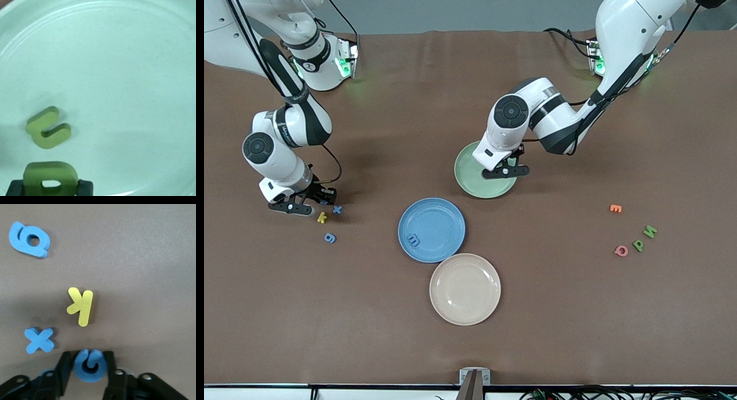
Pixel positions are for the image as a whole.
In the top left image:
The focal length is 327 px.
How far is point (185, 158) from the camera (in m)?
0.226
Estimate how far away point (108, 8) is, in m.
0.190
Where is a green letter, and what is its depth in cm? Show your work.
Position in the image: (45, 124)
Edge pixels: (37, 114), (59, 144)
Size in pixels = √((59 - 37)² + (144 - 114)²) = 37 px
Actual size ≈ 2.5 cm
Distance from the camera = focal length × actual size / size in pixels = 327 × 2.5 / 37 = 22.1 cm
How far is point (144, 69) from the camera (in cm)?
20.4
